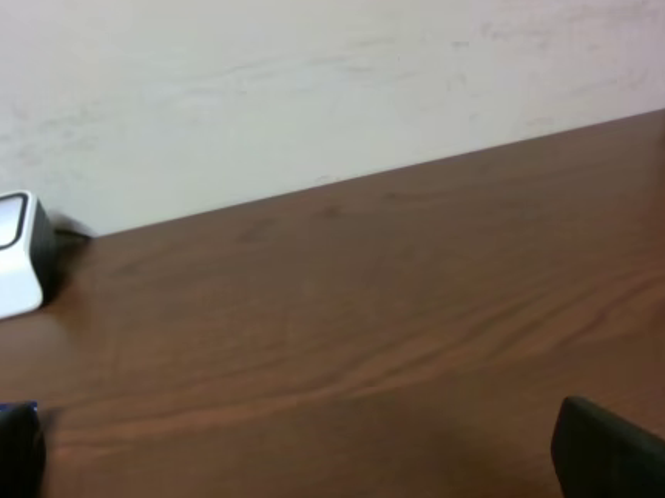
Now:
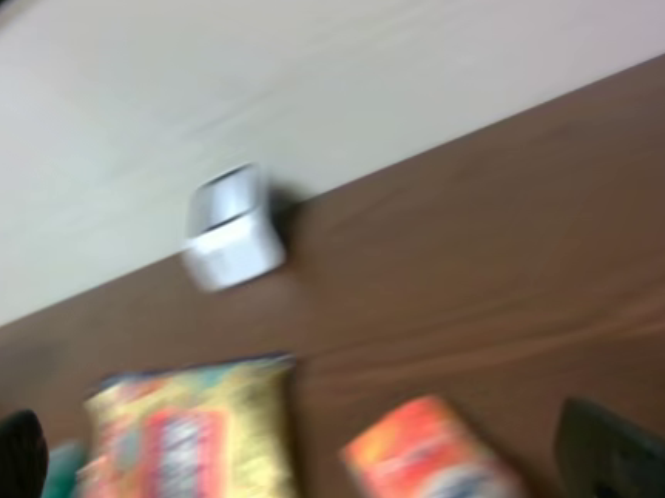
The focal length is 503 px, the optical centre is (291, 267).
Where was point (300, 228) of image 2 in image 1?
[78, 267]
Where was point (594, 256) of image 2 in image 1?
[337, 323]
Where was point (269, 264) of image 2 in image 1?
[35, 302]
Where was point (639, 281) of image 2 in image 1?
[366, 347]
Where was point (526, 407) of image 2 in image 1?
[266, 457]
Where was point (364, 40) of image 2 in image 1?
[167, 96]
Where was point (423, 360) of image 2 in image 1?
[181, 411]
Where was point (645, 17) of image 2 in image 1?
[394, 134]
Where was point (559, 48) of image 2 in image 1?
[332, 143]
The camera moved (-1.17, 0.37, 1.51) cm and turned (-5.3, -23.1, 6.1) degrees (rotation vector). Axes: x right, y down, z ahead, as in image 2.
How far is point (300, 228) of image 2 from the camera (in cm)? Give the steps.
Same point in image 1: (78, 267)
Lens distortion: small
With the camera's turn undone = (78, 267) rotated by (5.3, 23.1, -6.1) degrees = (291, 232)
Disparity in x = 291 − 300 = -9 px, too small to triangulate
Estimated depth ≈ 55.5 cm
